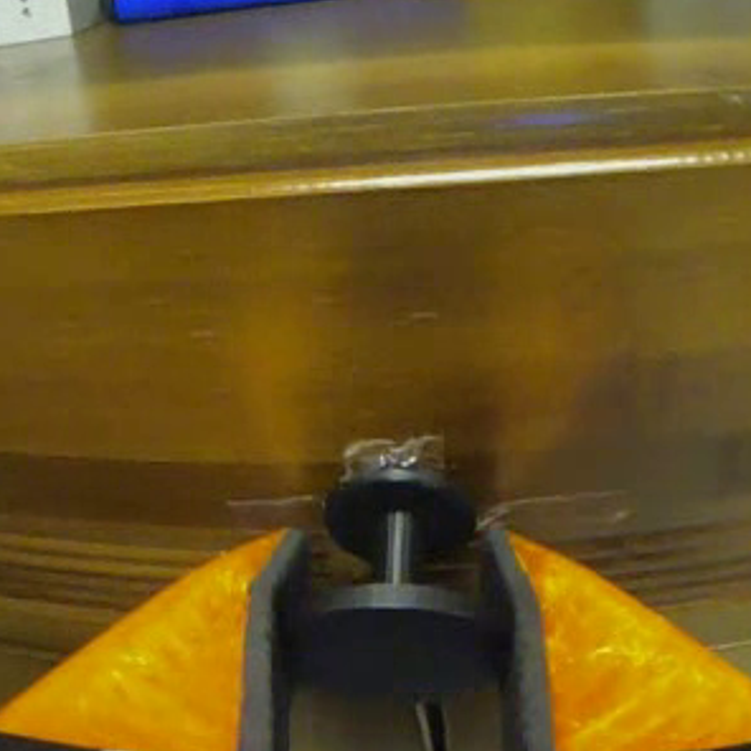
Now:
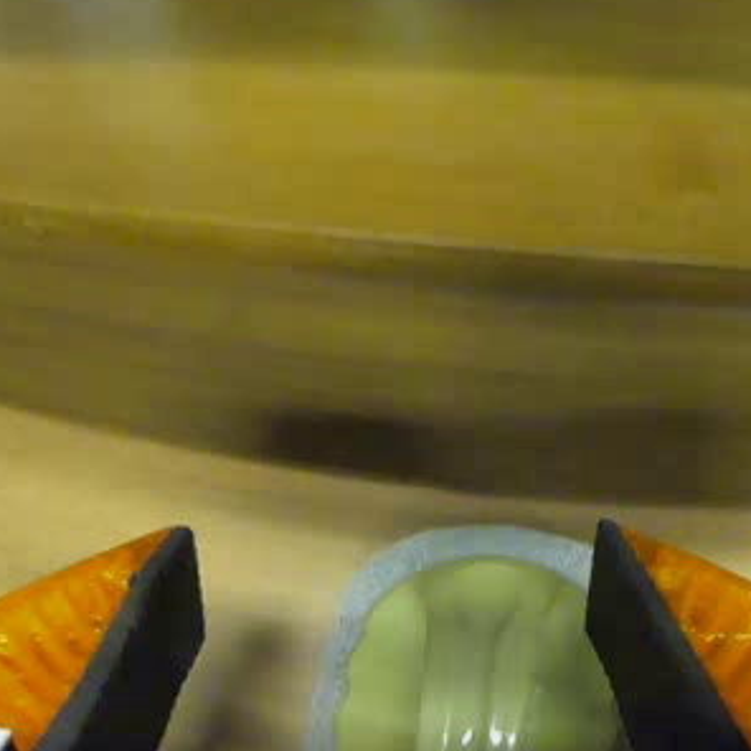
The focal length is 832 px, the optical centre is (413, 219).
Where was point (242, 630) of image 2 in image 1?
hidden
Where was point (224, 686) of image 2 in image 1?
out of view
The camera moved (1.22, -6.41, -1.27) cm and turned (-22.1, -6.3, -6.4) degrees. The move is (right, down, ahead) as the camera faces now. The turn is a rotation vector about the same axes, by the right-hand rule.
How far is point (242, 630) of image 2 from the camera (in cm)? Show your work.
In image 1: hidden, so can't triangulate
Depth ~ 18.1 cm
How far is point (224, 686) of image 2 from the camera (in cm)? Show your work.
In image 1: out of view, so can't triangulate
Depth ~ 16.9 cm
